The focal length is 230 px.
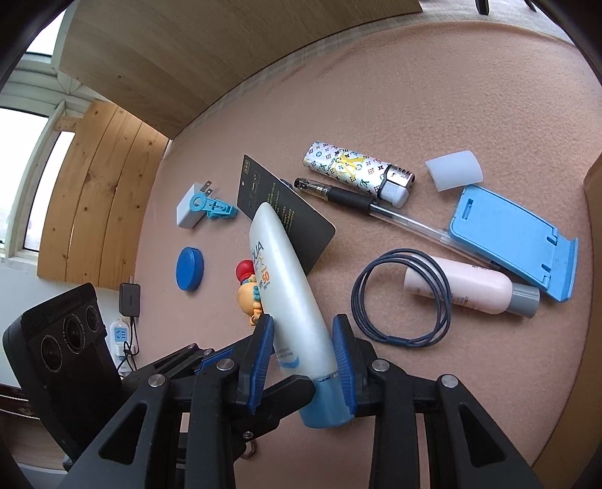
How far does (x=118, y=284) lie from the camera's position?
0.391 meters

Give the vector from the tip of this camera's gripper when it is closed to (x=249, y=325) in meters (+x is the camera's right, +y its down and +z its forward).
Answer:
(-0.044, 0.016, 0.051)

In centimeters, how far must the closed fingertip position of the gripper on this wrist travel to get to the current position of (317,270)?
3.9

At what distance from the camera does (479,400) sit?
0.079 meters

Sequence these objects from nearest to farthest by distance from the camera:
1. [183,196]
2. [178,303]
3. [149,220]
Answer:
[178,303], [183,196], [149,220]

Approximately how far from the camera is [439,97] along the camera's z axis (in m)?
0.111

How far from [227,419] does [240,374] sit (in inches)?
0.81

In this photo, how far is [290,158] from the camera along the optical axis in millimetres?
182

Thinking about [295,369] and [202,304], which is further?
[202,304]

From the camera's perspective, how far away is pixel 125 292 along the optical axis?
355mm

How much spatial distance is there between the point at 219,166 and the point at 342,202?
0.188 meters

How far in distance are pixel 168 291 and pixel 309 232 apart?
25.1cm

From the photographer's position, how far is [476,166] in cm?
8.8

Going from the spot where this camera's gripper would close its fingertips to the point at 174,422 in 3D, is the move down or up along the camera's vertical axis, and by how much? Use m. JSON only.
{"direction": "down", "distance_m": 0.021}

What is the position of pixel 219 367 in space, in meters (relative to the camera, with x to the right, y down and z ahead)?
(-0.033, 0.042, 0.081)

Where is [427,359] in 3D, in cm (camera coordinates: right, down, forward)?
(6.6, 5.2, 10.2)

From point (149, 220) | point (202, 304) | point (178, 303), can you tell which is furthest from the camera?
point (149, 220)

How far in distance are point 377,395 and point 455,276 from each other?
60mm

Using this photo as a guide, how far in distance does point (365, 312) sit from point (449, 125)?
5.17 inches

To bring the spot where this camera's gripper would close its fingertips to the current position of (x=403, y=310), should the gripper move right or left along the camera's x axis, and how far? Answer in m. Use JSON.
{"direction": "right", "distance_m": 0.054}

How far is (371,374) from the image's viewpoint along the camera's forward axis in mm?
79

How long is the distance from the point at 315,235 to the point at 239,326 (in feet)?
0.349

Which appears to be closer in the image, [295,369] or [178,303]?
[295,369]

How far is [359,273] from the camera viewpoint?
0.134m

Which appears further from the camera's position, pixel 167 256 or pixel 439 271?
pixel 167 256

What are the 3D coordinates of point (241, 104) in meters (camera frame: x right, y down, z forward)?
(-0.084, -0.218, 0.260)

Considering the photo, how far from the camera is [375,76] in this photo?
14.3 centimetres
